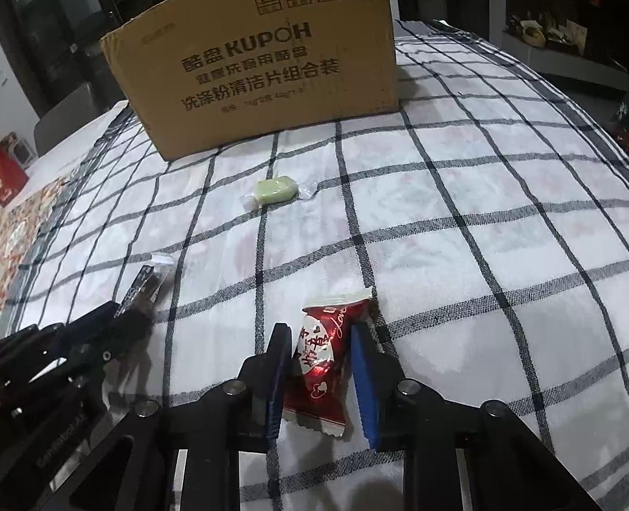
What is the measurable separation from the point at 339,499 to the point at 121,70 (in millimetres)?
322

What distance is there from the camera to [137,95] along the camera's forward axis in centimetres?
19.9

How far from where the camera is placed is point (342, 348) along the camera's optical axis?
0.115 m

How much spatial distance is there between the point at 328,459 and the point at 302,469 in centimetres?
1.2

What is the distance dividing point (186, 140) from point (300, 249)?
6.80 inches

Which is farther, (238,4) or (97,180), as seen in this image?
(97,180)

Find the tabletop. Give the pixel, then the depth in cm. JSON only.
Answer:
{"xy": [509, 257], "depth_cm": 13.7}

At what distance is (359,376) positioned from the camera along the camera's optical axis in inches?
3.63

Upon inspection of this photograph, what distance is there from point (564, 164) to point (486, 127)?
0.246 feet

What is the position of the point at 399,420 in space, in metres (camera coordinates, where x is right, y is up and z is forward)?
(0.023, -0.045, 0.069)

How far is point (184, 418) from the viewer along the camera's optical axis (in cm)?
6.7

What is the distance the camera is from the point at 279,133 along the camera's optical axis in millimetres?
251

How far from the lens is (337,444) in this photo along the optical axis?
0.349 feet

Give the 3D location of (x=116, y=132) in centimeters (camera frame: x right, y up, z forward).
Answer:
(-35.6, 21.7, 41.1)

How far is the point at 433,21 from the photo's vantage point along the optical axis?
0.445 metres

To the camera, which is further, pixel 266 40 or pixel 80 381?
pixel 266 40

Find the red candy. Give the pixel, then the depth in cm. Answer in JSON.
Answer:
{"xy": [323, 363], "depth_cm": 11.1}

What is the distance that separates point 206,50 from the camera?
177 millimetres

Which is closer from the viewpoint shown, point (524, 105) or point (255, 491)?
point (255, 491)
